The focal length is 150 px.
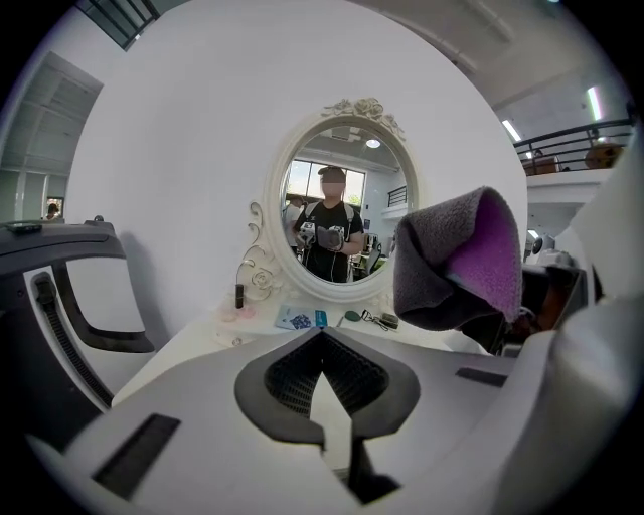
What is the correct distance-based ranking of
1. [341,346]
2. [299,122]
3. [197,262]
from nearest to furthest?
[341,346] → [299,122] → [197,262]

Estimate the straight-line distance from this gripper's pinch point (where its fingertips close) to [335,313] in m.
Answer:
0.410

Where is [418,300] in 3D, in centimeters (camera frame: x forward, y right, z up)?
(10.0, 7.2, -3.3)

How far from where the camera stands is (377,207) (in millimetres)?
503

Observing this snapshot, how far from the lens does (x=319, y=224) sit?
0.485 metres

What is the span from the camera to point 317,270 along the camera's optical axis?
0.492 metres

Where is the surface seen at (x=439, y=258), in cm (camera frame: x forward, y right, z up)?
(8.9, 8.1, -0.1)

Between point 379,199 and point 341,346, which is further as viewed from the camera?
point 379,199

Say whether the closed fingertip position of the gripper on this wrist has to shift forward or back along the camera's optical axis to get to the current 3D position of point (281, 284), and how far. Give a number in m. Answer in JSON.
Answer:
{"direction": "forward", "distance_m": 0.351}

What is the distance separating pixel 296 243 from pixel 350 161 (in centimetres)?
33.5

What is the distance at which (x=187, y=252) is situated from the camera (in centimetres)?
41.3

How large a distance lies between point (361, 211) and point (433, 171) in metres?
0.332

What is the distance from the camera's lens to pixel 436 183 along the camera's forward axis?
46.1 cm

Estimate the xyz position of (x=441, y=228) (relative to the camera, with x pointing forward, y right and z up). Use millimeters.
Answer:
(84, 79, 18)

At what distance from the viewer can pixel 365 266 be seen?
523 mm

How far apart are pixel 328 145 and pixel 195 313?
76.0 centimetres

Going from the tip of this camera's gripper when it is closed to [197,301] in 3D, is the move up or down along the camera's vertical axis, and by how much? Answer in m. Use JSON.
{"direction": "down", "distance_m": 0.109}

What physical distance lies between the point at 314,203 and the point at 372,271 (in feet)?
1.015

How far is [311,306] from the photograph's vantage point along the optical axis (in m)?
0.486

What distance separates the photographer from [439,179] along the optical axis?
460mm

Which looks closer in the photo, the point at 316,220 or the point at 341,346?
the point at 341,346

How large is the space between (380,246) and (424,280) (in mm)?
451

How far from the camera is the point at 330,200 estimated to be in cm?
47.8

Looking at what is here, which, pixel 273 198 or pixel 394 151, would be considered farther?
pixel 394 151

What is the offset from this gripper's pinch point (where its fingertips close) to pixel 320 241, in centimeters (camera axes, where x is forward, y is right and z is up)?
(38.3, -1.0, 9.9)

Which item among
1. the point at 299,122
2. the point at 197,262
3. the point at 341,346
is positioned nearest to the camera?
the point at 341,346

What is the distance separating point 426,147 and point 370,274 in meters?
0.534
